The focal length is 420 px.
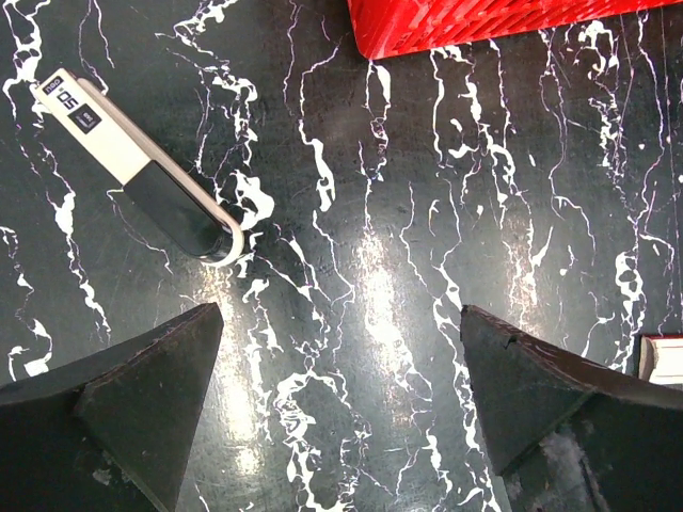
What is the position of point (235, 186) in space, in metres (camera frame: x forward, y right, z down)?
(0.295, -0.076, -0.052)

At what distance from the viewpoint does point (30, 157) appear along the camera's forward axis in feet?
0.895

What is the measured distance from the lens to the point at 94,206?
28.1cm

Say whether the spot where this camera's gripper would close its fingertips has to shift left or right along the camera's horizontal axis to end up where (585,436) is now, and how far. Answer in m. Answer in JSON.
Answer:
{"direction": "right", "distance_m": 0.045}

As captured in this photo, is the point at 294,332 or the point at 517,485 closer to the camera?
the point at 517,485

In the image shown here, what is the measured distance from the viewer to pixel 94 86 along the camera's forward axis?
10.62 inches

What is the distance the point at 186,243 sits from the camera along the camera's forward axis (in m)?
0.234

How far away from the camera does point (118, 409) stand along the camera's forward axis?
0.272 feet

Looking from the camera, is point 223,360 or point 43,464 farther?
point 223,360

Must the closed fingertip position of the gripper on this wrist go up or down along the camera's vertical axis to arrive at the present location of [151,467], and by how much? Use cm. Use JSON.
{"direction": "down", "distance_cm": 3.0}

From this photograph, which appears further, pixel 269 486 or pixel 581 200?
pixel 581 200

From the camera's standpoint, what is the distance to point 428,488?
33.6 centimetres

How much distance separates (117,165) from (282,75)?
0.426ft

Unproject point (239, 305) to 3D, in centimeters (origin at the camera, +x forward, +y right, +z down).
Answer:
(30.2, -7.5, 3.3)

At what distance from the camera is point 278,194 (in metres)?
0.301

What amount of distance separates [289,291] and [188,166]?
0.113m

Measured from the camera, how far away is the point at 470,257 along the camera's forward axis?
32.8 cm

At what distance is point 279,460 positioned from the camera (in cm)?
31.4

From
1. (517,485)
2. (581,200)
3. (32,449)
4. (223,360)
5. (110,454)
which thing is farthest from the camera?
(581,200)

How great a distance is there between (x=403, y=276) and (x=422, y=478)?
0.166 meters

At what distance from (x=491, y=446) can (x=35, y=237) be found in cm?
30.3

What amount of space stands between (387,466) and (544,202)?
0.811 feet

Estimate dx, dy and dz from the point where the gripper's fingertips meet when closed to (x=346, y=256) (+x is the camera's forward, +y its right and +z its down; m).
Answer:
(0.163, 0.004, -0.022)

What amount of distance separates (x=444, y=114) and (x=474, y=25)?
0.219 feet

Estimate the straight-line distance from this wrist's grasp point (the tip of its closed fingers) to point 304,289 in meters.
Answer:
0.162

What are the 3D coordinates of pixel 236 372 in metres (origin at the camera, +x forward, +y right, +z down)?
(0.305, -0.078, 0.083)

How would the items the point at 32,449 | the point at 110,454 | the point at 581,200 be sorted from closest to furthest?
the point at 32,449 < the point at 110,454 < the point at 581,200
